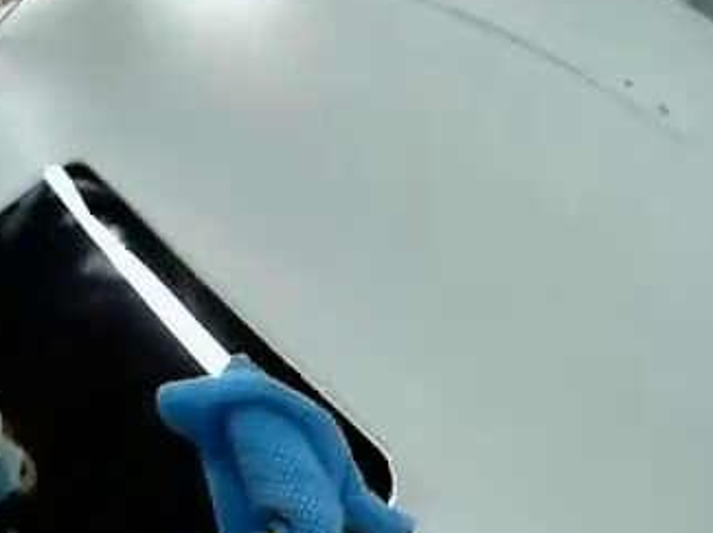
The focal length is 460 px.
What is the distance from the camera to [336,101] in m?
0.250

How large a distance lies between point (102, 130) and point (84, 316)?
0.134 metres

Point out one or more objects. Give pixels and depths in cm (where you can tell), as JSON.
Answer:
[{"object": "cloth", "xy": [270, 452], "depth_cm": 10.8}, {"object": "mirror", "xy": [58, 376]}]

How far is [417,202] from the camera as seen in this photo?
20.6cm

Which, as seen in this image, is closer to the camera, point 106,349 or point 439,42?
point 106,349

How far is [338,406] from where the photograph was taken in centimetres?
14.3

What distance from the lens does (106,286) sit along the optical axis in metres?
0.166

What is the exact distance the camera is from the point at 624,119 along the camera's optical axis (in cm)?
27.2

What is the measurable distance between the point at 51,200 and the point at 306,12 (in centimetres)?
24.3

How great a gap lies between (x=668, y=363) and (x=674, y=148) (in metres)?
0.181

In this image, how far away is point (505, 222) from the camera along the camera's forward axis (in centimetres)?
20.3

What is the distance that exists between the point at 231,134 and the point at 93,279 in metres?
0.105

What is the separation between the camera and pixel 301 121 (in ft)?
0.779

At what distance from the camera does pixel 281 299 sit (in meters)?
0.172

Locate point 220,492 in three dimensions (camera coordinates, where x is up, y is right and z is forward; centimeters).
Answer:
(-6.5, -3.8, 11.8)

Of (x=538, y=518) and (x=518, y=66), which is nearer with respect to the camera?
(x=538, y=518)

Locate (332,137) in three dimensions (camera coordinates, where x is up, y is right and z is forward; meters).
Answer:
(0.066, -0.011, 0.230)
